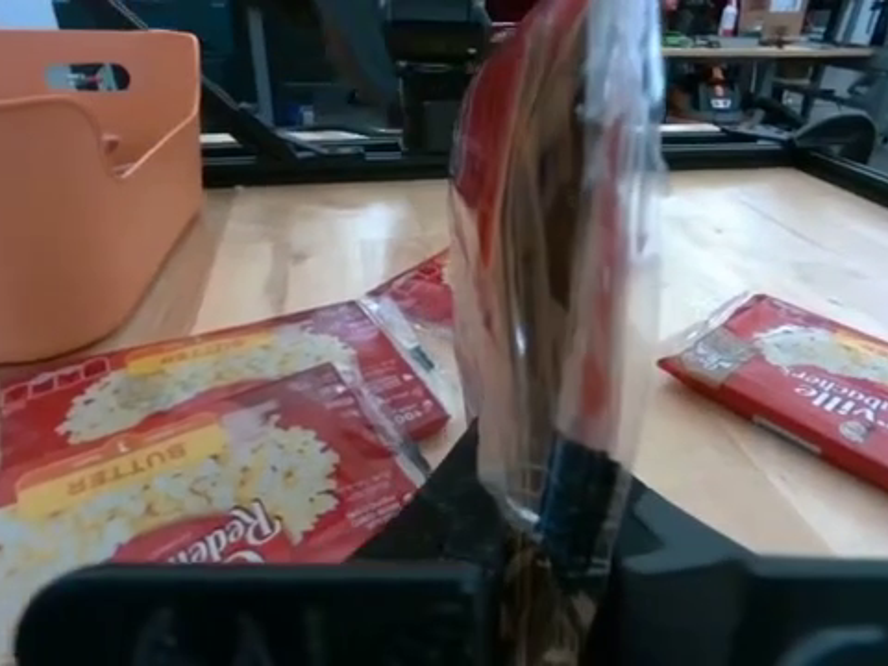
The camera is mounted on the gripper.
Please give the horizontal and the vertical move that line up the jaws with the bag located at <565, 278>. Use inches. right: 0.1 in, up: 1.4 in
